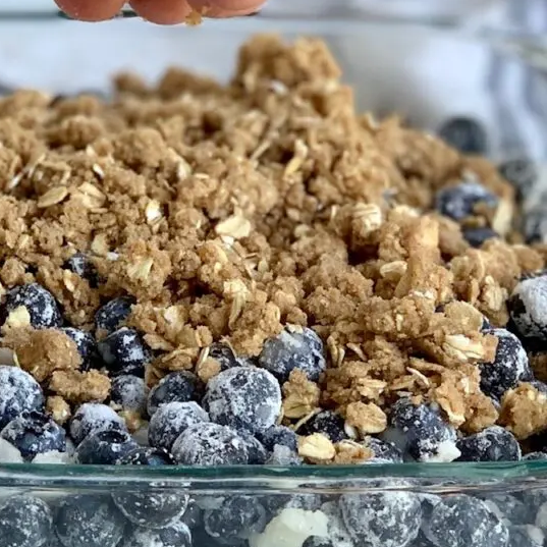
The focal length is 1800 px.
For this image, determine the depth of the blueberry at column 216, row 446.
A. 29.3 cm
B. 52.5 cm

A

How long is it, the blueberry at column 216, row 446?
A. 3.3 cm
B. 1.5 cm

B

